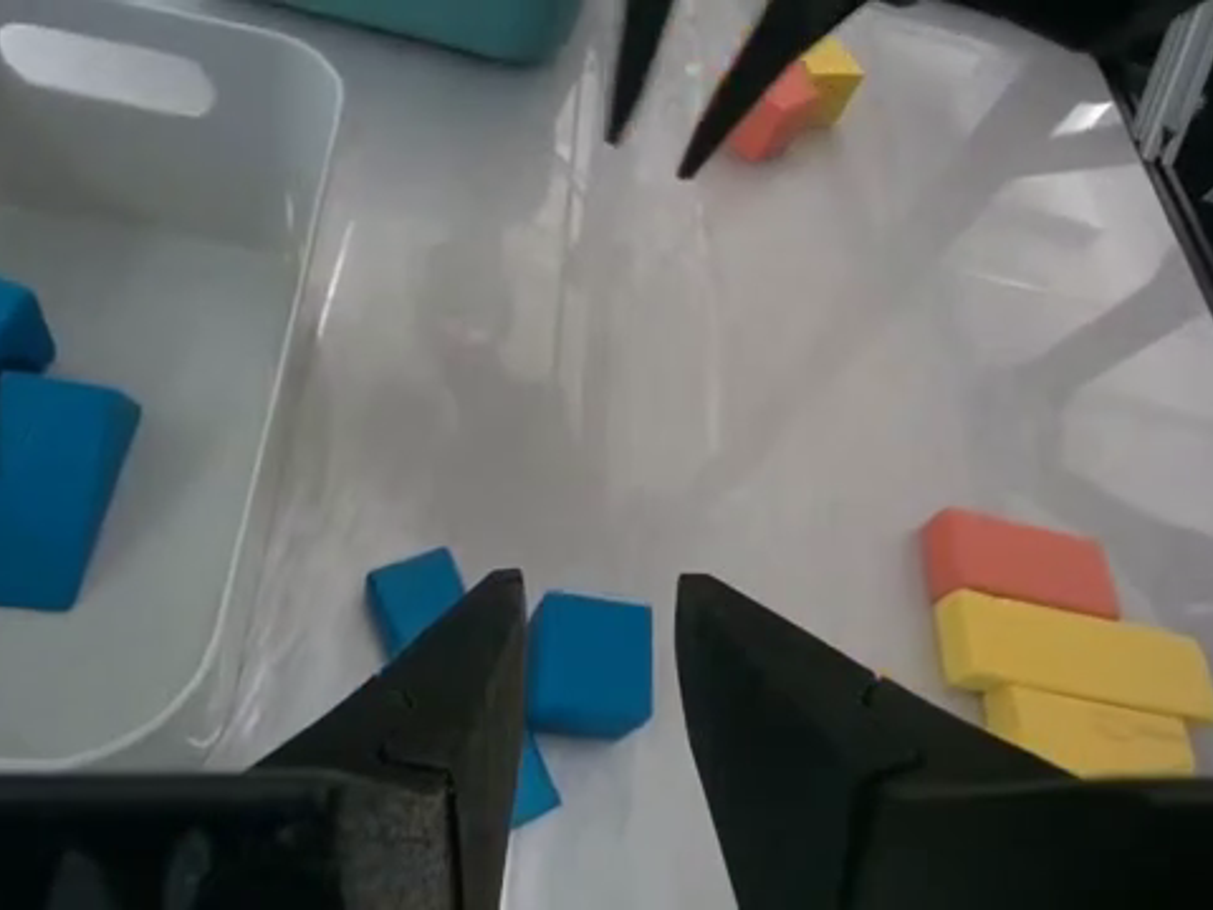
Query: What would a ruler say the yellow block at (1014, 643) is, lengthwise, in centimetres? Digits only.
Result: 9.3
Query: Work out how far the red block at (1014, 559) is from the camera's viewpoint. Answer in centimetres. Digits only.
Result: 28.8
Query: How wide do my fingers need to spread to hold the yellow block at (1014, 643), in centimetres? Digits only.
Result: 2.7
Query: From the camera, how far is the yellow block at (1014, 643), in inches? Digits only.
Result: 10.8
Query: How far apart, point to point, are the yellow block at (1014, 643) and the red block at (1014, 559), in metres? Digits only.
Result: 0.031
